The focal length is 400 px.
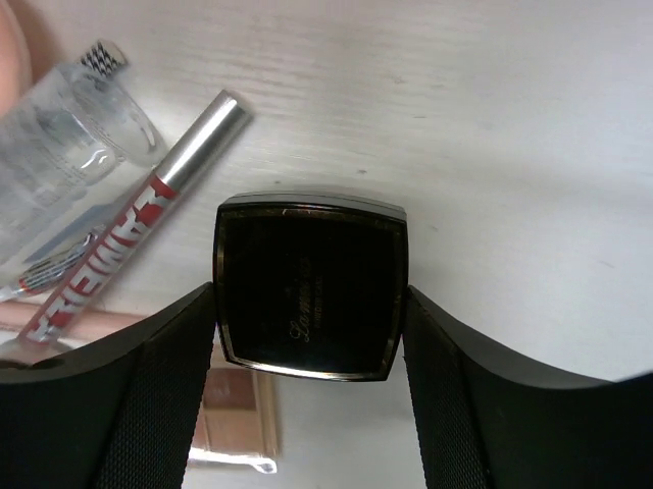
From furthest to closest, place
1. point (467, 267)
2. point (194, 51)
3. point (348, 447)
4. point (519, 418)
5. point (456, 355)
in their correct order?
point (348, 447), point (467, 267), point (194, 51), point (456, 355), point (519, 418)

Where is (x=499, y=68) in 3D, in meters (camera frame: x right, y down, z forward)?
(0.062, -0.066, 0.143)

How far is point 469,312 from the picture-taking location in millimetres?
176

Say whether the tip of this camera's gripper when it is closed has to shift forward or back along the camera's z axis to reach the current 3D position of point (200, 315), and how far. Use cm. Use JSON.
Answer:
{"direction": "back", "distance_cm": 2.3}

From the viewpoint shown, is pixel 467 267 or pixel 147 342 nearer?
pixel 147 342

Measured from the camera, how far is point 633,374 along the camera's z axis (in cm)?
18.4

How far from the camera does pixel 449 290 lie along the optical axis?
17.3cm

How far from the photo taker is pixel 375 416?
0.648ft

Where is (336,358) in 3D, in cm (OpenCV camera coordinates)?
(0.3, 3.8, 14.3)

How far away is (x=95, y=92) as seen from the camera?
14.1cm

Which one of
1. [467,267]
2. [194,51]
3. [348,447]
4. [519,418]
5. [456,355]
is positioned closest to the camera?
[519,418]

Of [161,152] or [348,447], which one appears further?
[348,447]

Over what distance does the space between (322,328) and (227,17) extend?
4.52 inches

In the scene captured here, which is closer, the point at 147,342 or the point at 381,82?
the point at 147,342

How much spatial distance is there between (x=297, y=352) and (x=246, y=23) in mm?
119

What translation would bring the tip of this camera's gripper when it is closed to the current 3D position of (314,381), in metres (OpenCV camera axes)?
(0.001, 0.046, 0.042)

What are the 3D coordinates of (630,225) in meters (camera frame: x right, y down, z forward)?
(0.123, -0.010, 0.160)

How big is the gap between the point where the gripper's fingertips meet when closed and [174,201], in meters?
0.063

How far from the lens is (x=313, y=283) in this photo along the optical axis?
0.440 ft

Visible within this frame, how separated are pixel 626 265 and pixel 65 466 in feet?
0.654

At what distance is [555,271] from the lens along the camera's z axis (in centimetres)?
16.8

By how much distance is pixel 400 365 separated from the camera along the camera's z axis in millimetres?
187

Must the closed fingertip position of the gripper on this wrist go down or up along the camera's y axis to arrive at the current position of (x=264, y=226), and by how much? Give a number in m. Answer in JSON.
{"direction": "up", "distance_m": 0.024}

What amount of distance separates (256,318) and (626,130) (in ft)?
0.505

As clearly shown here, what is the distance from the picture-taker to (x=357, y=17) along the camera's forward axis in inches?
5.47

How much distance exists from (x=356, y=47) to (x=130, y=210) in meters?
0.102

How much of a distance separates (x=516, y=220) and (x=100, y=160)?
0.158m
